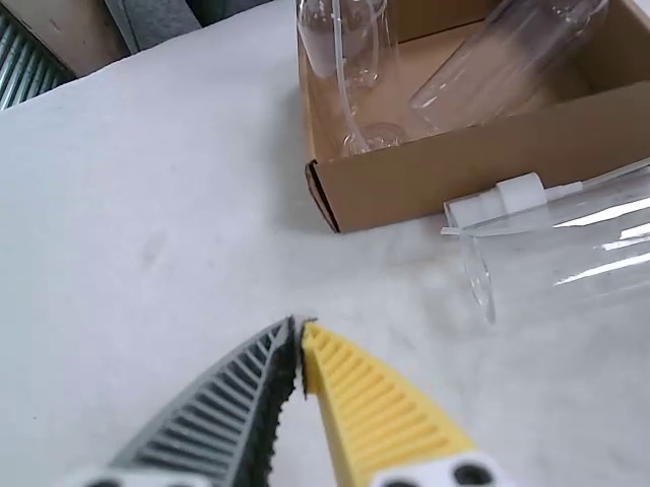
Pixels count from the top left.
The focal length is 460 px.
* **depth of point column 586, row 192 (centimetres):** 24.4
* **point column 521, row 84 camera depth (centimetres):** 29.7
* **point column 578, row 365 camera depth (centimetres):** 20.3
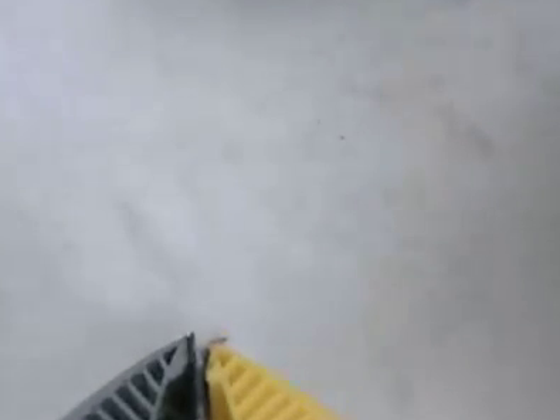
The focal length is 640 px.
* **depth of point column 547, row 158 (centimetres):** 14.9
* **point column 423, row 131 camera depth (centimetres):** 15.4
* **point column 145, row 348 camera depth (centimetres):** 15.9
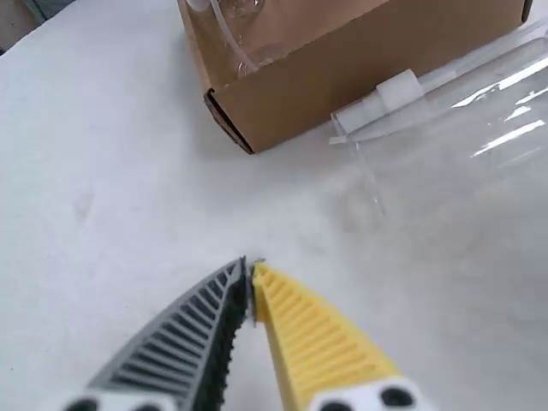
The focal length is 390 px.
* **depth of point column 418, row 58 (centimetres):** 21.7
* **point column 337, row 348 camera depth (centimetres):** 9.6
* **point column 440, row 243 camera depth (centimetres):** 17.2
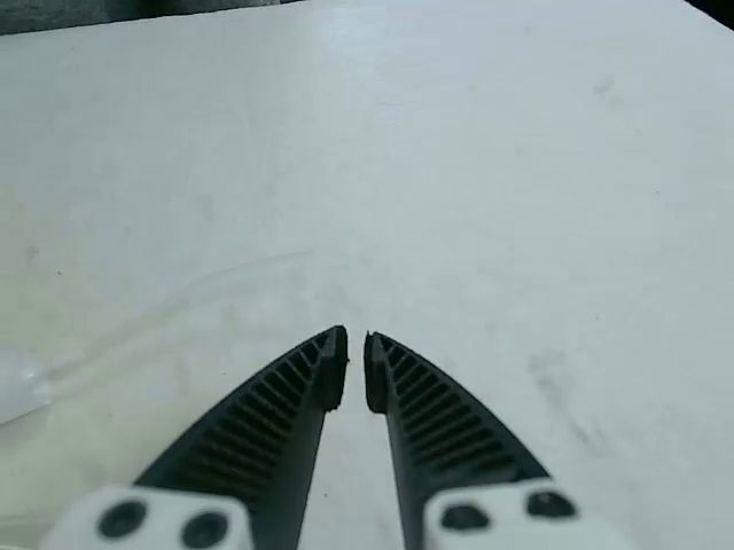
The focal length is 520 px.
* **depth of point column 483, row 211 (centimetres):** 26.8
* **point column 317, row 197 camera depth (centimetres):** 27.2
* **point column 37, row 46 camera depth (centimetres):** 36.8
